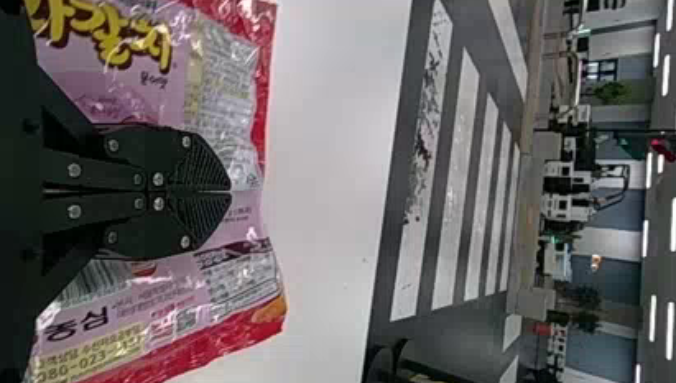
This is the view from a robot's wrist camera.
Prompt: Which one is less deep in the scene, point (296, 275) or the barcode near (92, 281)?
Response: The barcode near (92, 281).

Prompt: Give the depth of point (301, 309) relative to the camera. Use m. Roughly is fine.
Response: 0.35 metres.

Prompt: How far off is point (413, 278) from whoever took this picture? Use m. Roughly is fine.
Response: 2.50 metres.

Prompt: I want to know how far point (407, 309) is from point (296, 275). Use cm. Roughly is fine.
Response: 229 centimetres.

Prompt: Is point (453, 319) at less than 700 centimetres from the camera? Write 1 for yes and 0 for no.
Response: 1

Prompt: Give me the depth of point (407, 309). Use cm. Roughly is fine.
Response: 245 centimetres.

